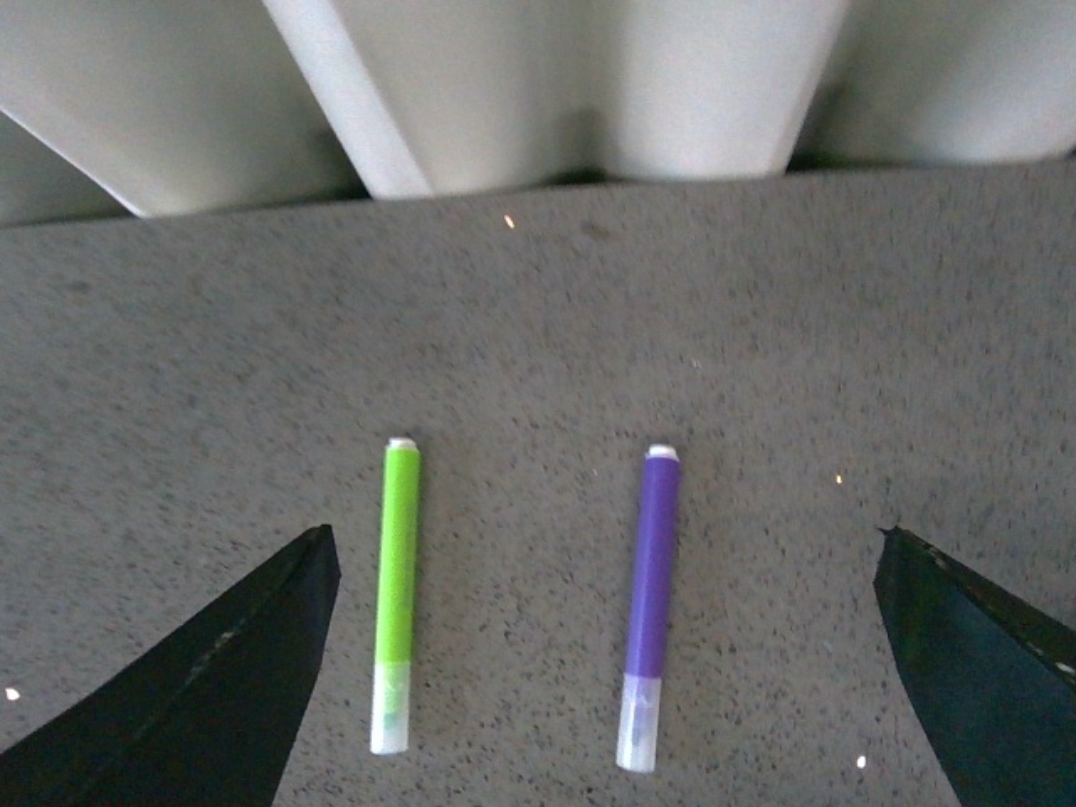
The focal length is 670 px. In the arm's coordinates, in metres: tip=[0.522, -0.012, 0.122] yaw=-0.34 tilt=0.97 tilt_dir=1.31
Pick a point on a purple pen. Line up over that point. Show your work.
Purple pen: pixel (636, 743)
Spot straight below the gripper: (601, 667)
Offset right in the image ≈ 0.012 m
Offset up in the image ≈ -0.029 m
Image right, in the arm's axes = (cos(yaw), sin(yaw)) = (cos(-0.34), sin(-0.34)) = (0.943, -0.333)
Image up, in the arm's axes = (-sin(yaw), cos(yaw)) = (0.333, 0.943)
Move = offset right × image right + offset up × image up = 0.012 × (0.943, -0.333) + (-0.029) × (0.333, 0.943) = (0.002, -0.031) m
New position = tip + move = (0.522, -0.012) + (0.002, -0.031) = (0.524, -0.043) m
Length of the move = √(0.002² + (-0.031)²) = 0.031 m
Already lined up (within 0.02 m)? 0.031 ≥ 0.02, so no
